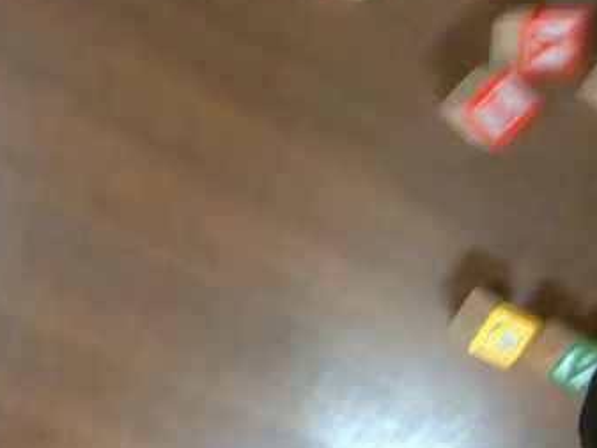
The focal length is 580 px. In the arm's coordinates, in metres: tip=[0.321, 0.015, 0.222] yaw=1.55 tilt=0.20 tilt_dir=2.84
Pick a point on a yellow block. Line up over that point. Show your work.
Yellow block: pixel (503, 335)
Where the gripper would land: (237, 161)
Error right in the image: about 0.153 m
Error up in the image: about -0.096 m
Image right, in the arm's axes = (cos(yaw), sin(yaw)) = (cos(1.55), sin(1.55)) = (0.021, 1.000)
Image up, in the arm's axes = (-sin(yaw), cos(yaw)) = (-1.000, 0.021)
Move = error right * image right + error up * image up = 0.153 * (0.021, 1.000) + (-0.096) * (-1.000, 0.021) = (0.099, 0.151) m
New position = tip + move = (0.321, 0.015) + (0.099, 0.151) = (0.420, 0.166) m
Length of the move = sqrt(0.099^2 + 0.151^2) = 0.181 m
Lined up before the move (within 0.02 m)? 0.181 >= 0.02, so no
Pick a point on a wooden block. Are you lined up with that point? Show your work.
Wooden block: pixel (488, 108)
Where the gripper would land: (237, 161)
Error right in the image: about 0.128 m
Error up in the image: about 0.033 m
Image right, in the arm's axes = (cos(yaw), sin(yaw)) = (cos(1.55), sin(1.55)) = (0.021, 1.000)
Image up, in the arm's axes = (-sin(yaw), cos(yaw)) = (-1.000, 0.021)
Move = error right * image right + error up * image up = 0.128 * (0.021, 1.000) + 0.033 * (-1.000, 0.021) = (-0.030, 0.129) m
New position = tip + move = (0.321, 0.015) + (-0.030, 0.129) = (0.291, 0.144) m
Length of the move = sqrt((-0.030)^2 + 0.129^2) = 0.132 m
Lined up (within 0.02 m)? 0.132 >= 0.02, so no
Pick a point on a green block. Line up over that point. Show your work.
Green block: pixel (574, 369)
Where the gripper would land: (237, 161)
Error right in the image: about 0.200 m
Error up in the image: about -0.120 m
Image right, in the arm's axes = (cos(yaw), sin(yaw)) = (cos(1.55), sin(1.55)) = (0.021, 1.000)
Image up, in the arm's axes = (-sin(yaw), cos(yaw)) = (-1.000, 0.021)
Move = error right * image right + error up * image up = 0.200 * (0.021, 1.000) + (-0.120) * (-1.000, 0.021) = (0.124, 0.197) m
New position = tip + move = (0.321, 0.015) + (0.124, 0.197) = (0.445, 0.212) m
Length of the move = sqrt(0.124^2 + 0.197^2) = 0.233 m
Lined up before the move (within 0.02 m)? 0.233 >= 0.02, so no
